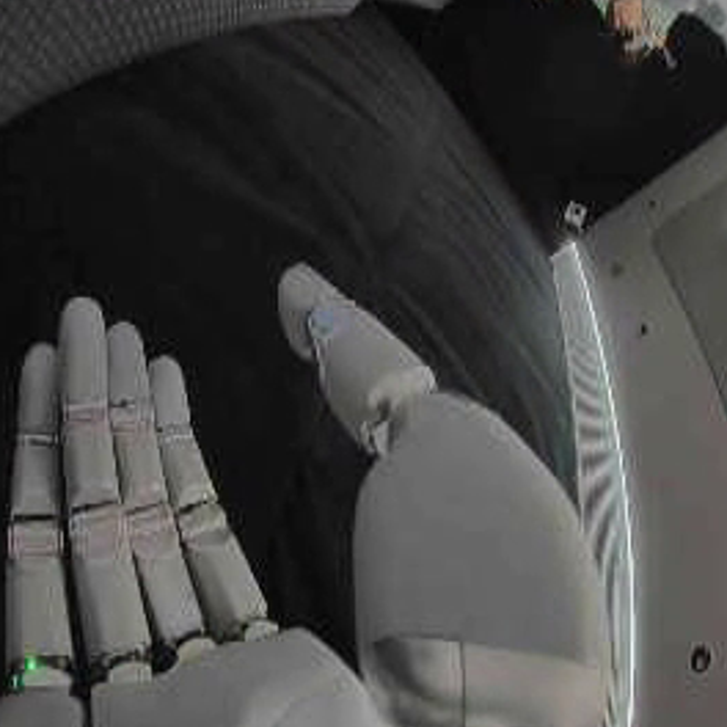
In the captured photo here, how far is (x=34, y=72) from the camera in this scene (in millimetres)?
135

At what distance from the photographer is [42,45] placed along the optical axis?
12.9cm

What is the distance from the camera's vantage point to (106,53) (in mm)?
186

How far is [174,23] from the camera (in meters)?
0.236

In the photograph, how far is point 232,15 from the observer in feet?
1.009

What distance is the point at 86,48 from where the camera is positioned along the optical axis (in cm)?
16.4

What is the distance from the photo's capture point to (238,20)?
0.326 metres

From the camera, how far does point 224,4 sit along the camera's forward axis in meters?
0.279

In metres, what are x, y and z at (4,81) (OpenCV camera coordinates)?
(-0.181, -0.134, 0.117)

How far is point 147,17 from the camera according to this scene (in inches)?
7.88
